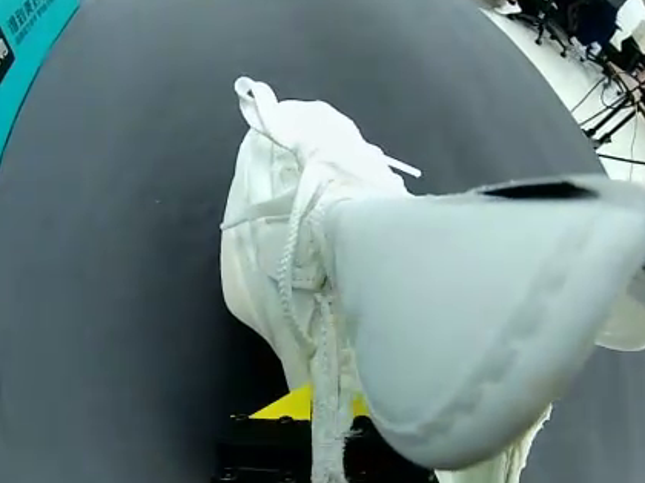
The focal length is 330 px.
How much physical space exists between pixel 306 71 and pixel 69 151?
0.22m

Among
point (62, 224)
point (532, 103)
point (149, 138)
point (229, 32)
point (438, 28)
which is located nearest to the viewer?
point (62, 224)

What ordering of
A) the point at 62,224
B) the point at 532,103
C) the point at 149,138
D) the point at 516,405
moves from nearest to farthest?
1. the point at 516,405
2. the point at 62,224
3. the point at 149,138
4. the point at 532,103

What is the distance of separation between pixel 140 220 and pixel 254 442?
0.570 ft

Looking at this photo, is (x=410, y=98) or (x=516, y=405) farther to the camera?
(x=410, y=98)

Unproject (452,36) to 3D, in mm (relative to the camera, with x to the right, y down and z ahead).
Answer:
(166, -270, 336)

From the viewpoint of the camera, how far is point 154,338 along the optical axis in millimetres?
165

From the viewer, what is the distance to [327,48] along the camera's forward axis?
0.922 feet

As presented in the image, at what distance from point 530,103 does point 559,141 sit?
0.192 feet

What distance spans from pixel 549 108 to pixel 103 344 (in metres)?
0.51

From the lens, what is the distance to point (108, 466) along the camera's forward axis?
0.13m

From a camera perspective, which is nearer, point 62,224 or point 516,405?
point 516,405

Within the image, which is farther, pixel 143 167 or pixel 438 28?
pixel 438 28

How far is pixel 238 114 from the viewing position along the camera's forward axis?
0.23 meters

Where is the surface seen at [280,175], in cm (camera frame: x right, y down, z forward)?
(-1.8, -2.9, 13.9)

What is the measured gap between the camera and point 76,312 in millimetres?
161

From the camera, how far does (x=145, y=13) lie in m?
0.29

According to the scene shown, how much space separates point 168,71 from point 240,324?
24.0cm

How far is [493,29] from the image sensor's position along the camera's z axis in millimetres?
379

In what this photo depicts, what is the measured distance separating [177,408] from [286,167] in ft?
0.47

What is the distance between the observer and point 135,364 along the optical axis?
157mm

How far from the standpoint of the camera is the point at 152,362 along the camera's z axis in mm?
159

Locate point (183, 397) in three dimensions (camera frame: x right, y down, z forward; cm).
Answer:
(-7.8, 8.6, 15.4)
